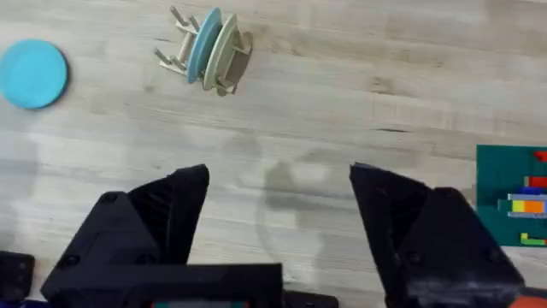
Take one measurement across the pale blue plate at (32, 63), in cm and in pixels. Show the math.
Actual size ≈ 11.5 cm
Opposite edges: (33, 39), (33, 108)
Size in pixels = 108 - 39 = 69 px
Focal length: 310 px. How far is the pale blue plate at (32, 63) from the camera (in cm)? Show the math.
Distance = focal length · actual size / size in pixels = 310 · 11.5 / 69 = 51.7 cm
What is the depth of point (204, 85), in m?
0.431
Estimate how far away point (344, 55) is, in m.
0.515
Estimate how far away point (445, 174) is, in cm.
50.5
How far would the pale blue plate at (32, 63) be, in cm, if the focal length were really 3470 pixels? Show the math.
Distance = focal length · actual size / size in pixels = 3470 · 11.5 / 69 = 578.3 cm
